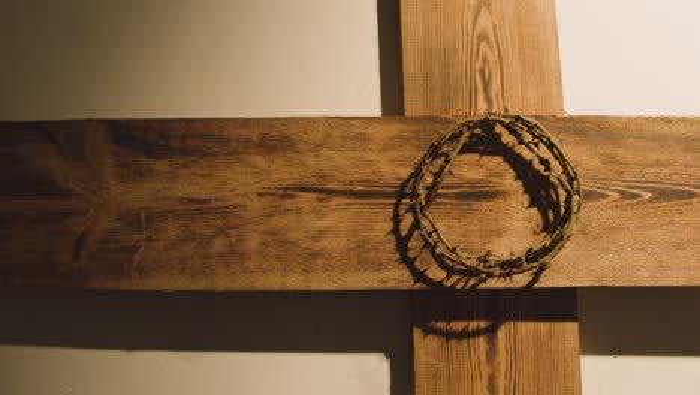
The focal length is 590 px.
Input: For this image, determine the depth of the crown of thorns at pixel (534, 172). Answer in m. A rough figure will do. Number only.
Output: 0.70
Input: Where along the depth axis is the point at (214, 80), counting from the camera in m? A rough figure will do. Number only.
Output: 0.81
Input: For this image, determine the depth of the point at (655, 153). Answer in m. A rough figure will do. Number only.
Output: 0.70
